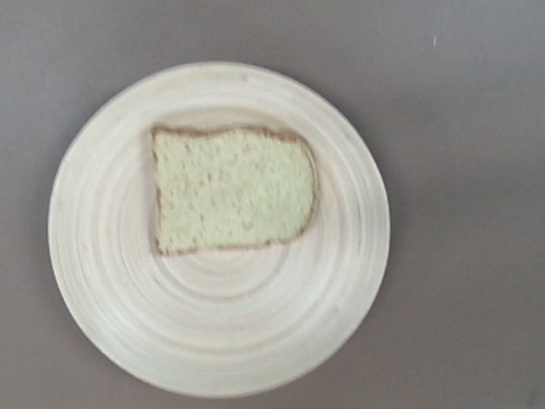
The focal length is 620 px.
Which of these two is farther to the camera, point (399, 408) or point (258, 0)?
point (399, 408)

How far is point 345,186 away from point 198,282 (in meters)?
0.165

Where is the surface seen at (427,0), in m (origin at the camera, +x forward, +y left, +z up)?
(0.571, -0.140, 0.184)

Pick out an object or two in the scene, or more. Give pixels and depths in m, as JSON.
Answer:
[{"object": "toast", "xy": [233, 188], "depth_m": 0.560}, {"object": "plate", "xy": [222, 325], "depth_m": 0.595}]

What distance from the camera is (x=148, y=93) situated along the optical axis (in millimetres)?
545

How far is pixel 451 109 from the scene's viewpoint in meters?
0.591

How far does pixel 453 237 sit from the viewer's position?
61.2 centimetres

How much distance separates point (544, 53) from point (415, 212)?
0.618 ft

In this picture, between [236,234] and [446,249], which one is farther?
[446,249]

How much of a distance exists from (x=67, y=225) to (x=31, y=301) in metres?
0.089

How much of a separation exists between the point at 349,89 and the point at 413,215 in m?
0.136

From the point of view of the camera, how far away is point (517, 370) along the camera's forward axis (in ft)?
2.105

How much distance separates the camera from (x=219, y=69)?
0.549 meters

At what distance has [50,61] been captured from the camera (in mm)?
542

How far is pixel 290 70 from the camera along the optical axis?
22.49 inches

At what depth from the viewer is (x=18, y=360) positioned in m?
0.582

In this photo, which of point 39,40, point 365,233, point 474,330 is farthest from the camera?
point 474,330

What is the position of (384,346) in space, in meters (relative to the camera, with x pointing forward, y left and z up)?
(0.623, -0.112, -0.142)
